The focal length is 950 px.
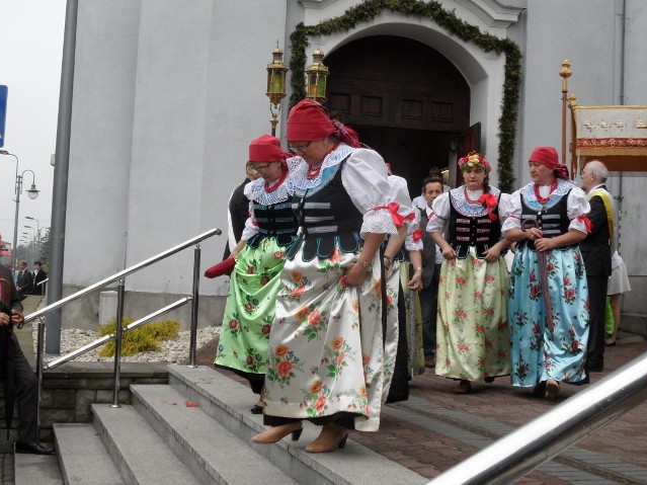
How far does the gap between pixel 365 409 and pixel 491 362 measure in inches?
127

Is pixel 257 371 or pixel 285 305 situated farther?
pixel 257 371

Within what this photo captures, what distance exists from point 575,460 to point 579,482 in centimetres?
53

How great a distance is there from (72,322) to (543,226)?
321 inches

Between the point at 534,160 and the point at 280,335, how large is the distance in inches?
125

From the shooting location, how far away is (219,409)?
21.7 ft

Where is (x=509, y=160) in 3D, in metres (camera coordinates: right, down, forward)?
(2.61, -1.15, 13.21)

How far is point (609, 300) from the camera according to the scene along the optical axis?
11759mm

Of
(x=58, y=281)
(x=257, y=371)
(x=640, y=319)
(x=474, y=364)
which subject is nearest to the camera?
(x=257, y=371)

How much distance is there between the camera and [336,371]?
447 centimetres

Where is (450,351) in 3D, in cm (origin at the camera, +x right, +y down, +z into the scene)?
(99, 86, 743)

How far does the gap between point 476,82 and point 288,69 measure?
10.7 feet

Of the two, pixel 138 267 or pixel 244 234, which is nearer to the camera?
pixel 244 234

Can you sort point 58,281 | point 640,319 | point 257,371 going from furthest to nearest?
1. point 640,319
2. point 58,281
3. point 257,371

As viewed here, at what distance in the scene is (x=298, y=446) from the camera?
187 inches

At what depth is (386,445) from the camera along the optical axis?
4.99m

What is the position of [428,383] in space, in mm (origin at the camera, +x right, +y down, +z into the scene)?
(906, 1211, 8144)

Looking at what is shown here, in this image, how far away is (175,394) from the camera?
8130 mm

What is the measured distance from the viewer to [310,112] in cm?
476

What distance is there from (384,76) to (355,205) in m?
9.53

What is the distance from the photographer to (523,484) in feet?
13.4

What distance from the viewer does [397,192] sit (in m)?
5.02

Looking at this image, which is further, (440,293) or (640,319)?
(640,319)
